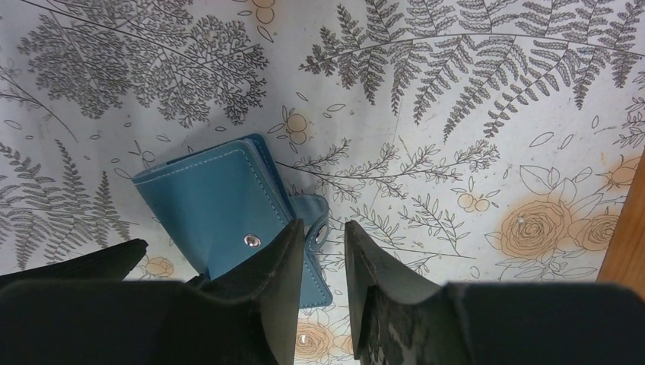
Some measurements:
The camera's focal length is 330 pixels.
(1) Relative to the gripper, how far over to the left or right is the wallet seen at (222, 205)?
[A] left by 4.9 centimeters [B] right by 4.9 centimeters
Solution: A
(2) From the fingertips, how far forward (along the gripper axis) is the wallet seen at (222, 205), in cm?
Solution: 1.3 centimeters
